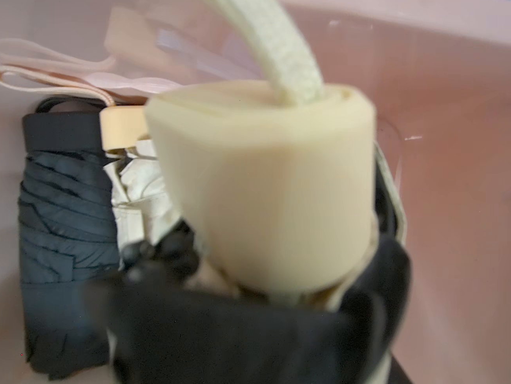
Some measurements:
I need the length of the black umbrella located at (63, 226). Approximately 150 mm
